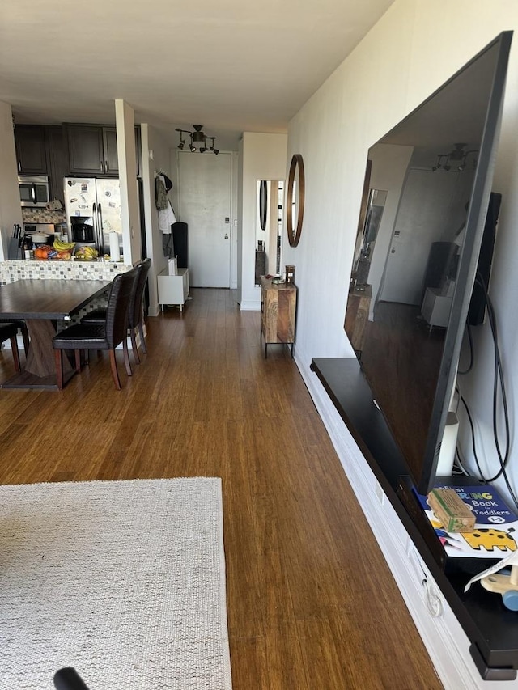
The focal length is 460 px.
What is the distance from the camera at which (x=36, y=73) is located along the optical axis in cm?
356

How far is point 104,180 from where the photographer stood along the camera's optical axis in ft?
18.7

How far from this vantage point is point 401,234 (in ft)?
4.71

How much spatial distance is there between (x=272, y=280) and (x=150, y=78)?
85.0 inches

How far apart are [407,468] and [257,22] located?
7.87 ft

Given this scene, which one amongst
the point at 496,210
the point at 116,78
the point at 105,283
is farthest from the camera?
the point at 105,283

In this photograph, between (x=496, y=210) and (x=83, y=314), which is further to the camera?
(x=83, y=314)

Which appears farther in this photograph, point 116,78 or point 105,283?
point 105,283

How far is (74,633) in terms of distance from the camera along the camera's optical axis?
5.39 feet

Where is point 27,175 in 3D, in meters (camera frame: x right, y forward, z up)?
(-3.10, 6.13, 2.27)

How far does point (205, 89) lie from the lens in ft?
12.7

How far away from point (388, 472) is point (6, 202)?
493 cm

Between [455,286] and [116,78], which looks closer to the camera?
[455,286]

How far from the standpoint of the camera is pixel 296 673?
5.02 feet

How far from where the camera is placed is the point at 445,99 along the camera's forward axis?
1.18m

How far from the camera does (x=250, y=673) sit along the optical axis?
1527 mm

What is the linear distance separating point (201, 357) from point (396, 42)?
3.18 m

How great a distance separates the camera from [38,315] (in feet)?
10.9

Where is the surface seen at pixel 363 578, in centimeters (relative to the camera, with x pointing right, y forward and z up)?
(44, 192, -98)

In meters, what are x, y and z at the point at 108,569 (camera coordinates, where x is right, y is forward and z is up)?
(-0.63, 1.93, -0.95)

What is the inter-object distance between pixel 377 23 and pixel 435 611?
2.70 metres

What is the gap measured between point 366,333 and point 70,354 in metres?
3.42

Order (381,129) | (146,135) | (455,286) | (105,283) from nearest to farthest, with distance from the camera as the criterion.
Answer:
(455,286) < (381,129) < (105,283) < (146,135)
